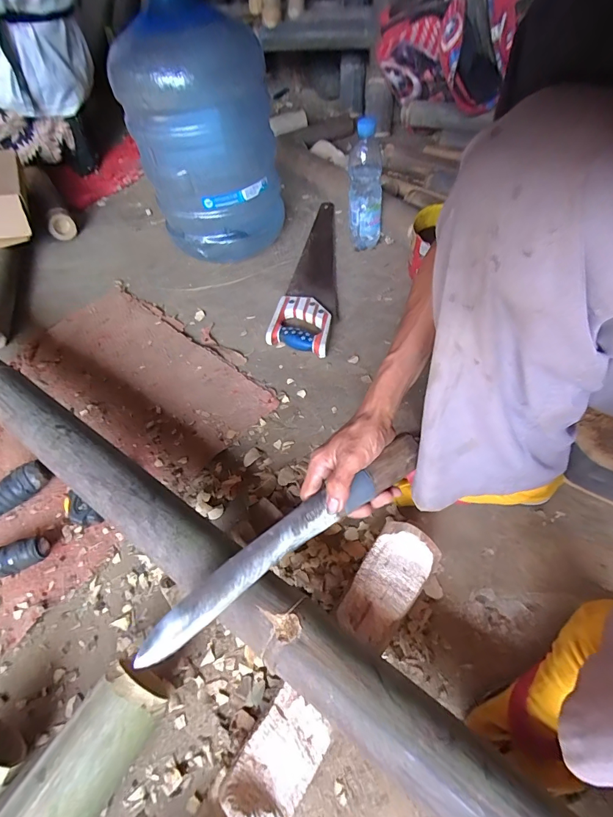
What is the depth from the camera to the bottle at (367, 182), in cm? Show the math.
Edge pixels: (364, 116), (363, 250)
Real size across the view ≈ 27.3 cm
Apparent size = √((364 - 363)² + (250 - 116)²) = 134 px
Focal length ≈ 400 px
Distance = focal length · real size / apparent size = 400 · 27.3 / 134 = 81.5 cm
